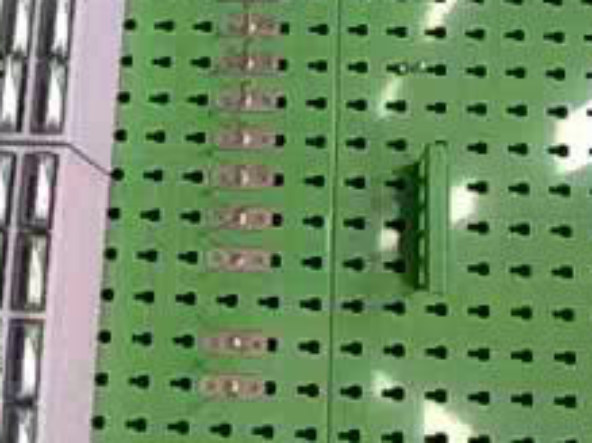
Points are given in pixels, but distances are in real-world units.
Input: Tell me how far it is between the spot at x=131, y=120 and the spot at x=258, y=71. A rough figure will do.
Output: 173 millimetres
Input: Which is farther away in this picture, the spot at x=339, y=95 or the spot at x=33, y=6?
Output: The spot at x=339, y=95
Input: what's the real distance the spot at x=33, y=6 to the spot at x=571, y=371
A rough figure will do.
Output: 722 millimetres
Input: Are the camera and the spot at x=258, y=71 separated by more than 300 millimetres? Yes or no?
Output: Yes
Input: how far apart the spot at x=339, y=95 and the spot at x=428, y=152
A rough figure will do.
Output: 148 millimetres
